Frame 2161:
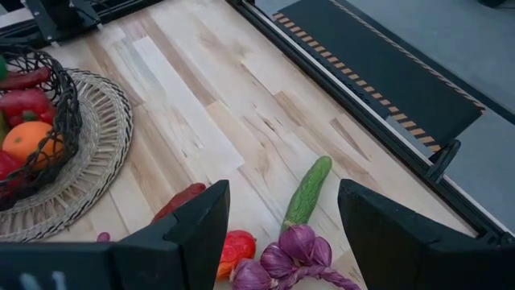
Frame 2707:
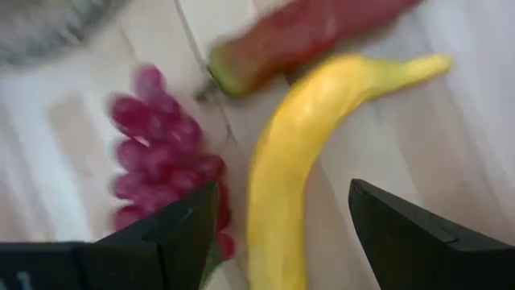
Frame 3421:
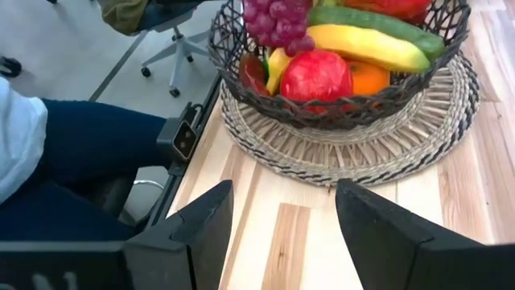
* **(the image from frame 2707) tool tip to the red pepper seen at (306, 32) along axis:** 4.4 cm
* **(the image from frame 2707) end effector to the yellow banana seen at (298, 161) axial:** 2.7 cm
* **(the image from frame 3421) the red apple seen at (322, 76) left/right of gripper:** Right
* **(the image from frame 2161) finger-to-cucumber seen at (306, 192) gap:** 32.2 cm
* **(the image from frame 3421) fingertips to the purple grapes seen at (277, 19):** 23.0 cm
